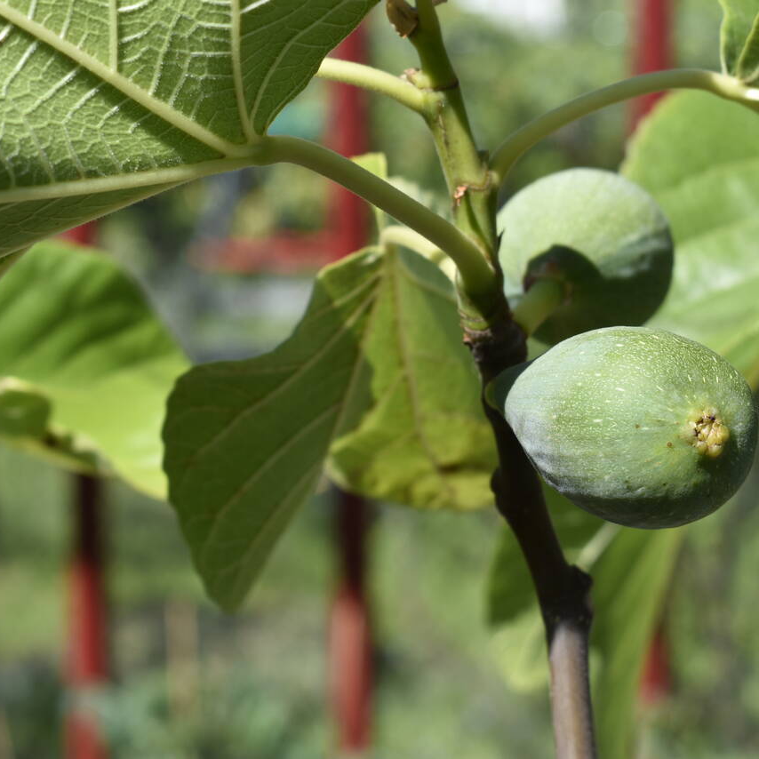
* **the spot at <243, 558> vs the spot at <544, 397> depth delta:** 4.4 inches.
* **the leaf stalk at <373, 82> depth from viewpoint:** 12.8 inches.
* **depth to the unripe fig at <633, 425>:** 11.3 inches.
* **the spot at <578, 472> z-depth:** 11.5 inches.
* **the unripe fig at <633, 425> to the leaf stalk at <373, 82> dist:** 3.4 inches.
